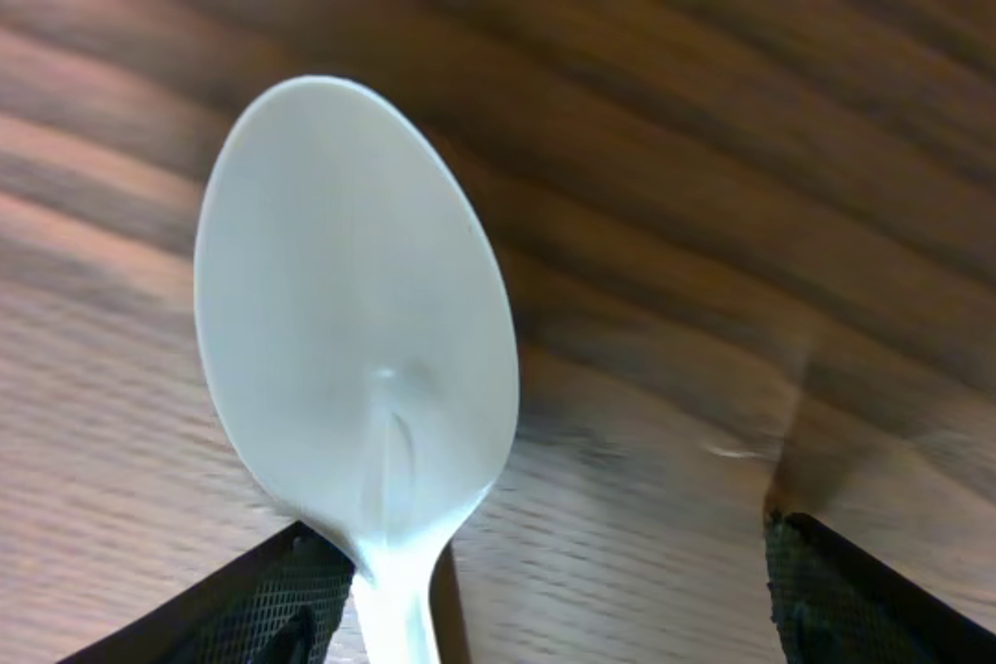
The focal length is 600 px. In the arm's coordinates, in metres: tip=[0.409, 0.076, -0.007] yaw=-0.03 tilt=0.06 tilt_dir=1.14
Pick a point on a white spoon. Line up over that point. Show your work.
White spoon: at (356, 334)
Going straight down, the gripper lands at: (546, 531)
Error right in the image ≈ -0.026 m
Error up in the image ≈ 0.037 m
Image right, in the arm's axes = (cos(yaw), sin(yaw)) = (cos(-0.03), sin(-0.03)) = (1.000, -0.030)
Image up, in the arm's axes = (-sin(yaw), cos(yaw)) = (0.030, 1.000)
Move = error right · image right + error up · image up = -0.026 · (1.000, -0.030) + 0.037 · (0.030, 1.000) = (-0.025, 0.038) m
Target = tip + move = (0.409, 0.076) + (-0.025, 0.038) = (0.384, 0.114) m
Distance to move = √((-0.025)² + 0.038²) = 0.045 m
Already lined up (within 0.02 m)? 0.045 ≥ 0.02, so no
